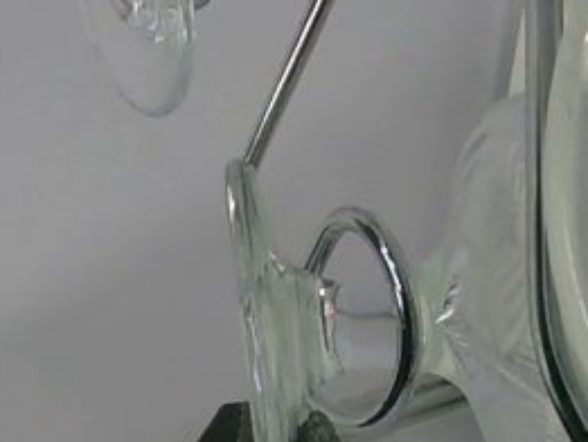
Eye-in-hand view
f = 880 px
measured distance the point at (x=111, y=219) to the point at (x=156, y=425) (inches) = 8
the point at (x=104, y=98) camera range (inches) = 22
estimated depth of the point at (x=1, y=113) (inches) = 21
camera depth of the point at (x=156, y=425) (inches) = 28
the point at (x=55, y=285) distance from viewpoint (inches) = 24
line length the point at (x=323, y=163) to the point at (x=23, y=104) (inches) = 9
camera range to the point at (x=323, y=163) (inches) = 26
